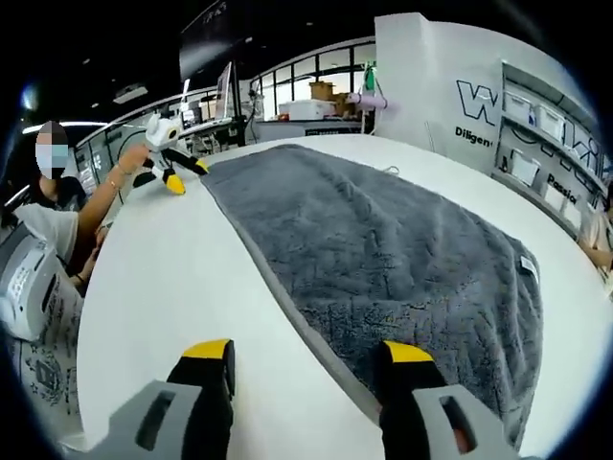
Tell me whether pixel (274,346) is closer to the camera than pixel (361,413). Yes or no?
no
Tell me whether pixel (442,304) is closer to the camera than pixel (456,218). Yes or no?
yes
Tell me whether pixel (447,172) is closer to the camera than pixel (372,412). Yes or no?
no
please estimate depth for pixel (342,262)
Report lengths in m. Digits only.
0.180
